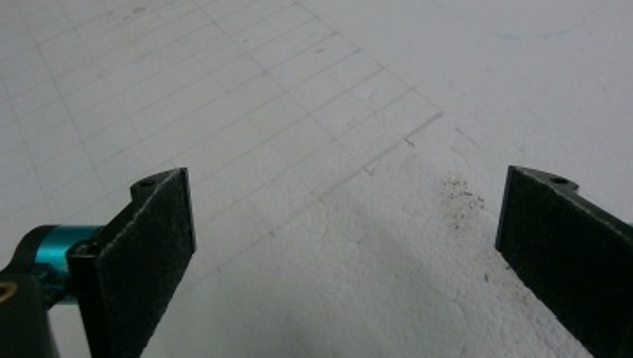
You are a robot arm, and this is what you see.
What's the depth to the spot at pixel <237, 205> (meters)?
0.16 m or so.
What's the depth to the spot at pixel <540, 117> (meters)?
0.17 m or so.
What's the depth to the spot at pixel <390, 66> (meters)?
0.19 m or so.
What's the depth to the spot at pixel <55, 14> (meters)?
0.24 m or so.
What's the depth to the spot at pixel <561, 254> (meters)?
0.08 m or so.
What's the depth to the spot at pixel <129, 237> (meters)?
0.07 m or so.
